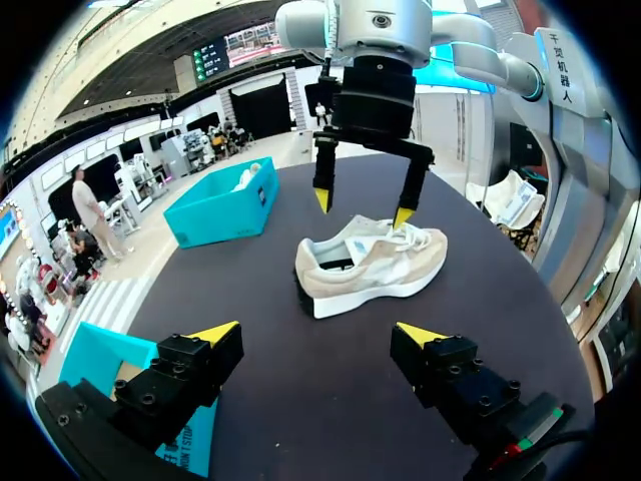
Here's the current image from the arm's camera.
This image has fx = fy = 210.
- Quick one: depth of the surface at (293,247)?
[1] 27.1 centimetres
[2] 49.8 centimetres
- [2] 49.8 centimetres
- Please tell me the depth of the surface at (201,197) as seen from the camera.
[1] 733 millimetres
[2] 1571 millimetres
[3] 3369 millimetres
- [1] 733 millimetres
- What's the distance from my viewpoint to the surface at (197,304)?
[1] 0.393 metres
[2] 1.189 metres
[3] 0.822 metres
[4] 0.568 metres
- [1] 0.393 metres
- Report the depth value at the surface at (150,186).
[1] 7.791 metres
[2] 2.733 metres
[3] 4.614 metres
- [3] 4.614 metres
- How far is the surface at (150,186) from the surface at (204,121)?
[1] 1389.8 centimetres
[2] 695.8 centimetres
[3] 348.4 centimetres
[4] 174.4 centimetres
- [3] 348.4 centimetres
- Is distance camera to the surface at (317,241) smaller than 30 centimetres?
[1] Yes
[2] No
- [2] No
